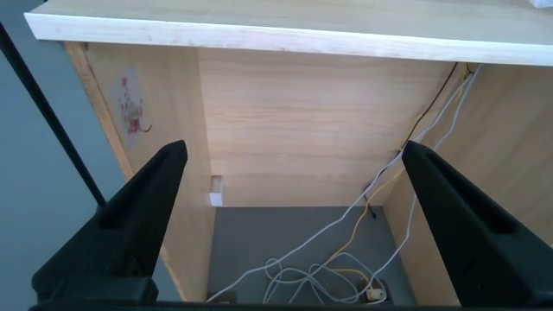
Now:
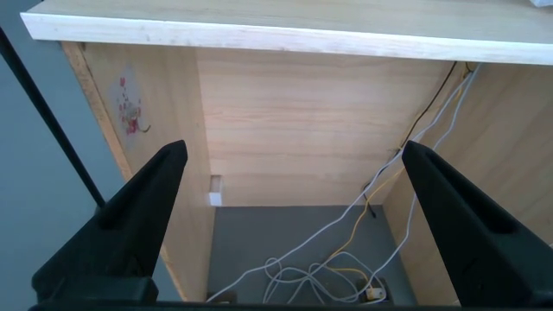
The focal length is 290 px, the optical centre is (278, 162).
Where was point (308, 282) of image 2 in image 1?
[308, 283]
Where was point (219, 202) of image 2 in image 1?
[220, 202]
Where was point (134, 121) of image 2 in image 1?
[135, 121]
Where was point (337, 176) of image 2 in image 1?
[337, 177]
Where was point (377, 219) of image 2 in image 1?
[377, 220]
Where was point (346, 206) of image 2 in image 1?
[347, 207]
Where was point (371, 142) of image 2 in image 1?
[372, 143]
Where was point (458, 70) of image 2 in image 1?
[459, 71]
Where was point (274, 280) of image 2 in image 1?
[274, 280]
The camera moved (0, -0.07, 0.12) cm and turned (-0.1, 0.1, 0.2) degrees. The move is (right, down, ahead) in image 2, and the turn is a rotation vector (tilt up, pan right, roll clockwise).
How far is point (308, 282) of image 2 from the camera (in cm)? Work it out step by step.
Match in image 1: (308, 283)
Lens distortion: small
Without the rotation = (308, 283) rotated by (0.1, -0.1, -0.2) degrees = (308, 282)
Parallax in x = 308 − 308 = 0 px, too small to triangulate
Estimated depth ≈ 107.8 cm
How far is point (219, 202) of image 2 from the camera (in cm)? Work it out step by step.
Match in image 1: (220, 202)
Lens distortion: small
Without the rotation = (220, 202) rotated by (0.1, -0.1, -0.2) degrees = (220, 202)
Parallax in x = 220 − 219 = 1 px, too small to triangulate
Estimated depth ≈ 106.5 cm
